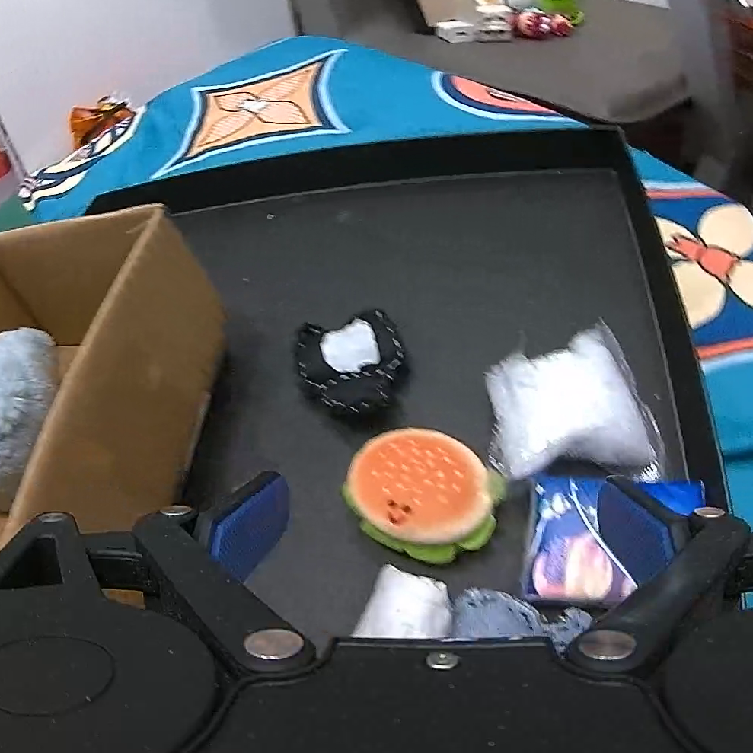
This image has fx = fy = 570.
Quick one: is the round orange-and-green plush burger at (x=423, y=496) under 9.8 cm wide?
Yes
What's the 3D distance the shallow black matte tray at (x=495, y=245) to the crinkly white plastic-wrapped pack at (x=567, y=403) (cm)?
13 cm
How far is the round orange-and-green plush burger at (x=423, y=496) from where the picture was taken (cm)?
20 cm
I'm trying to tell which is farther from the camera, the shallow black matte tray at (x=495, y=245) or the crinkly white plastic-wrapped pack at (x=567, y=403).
The shallow black matte tray
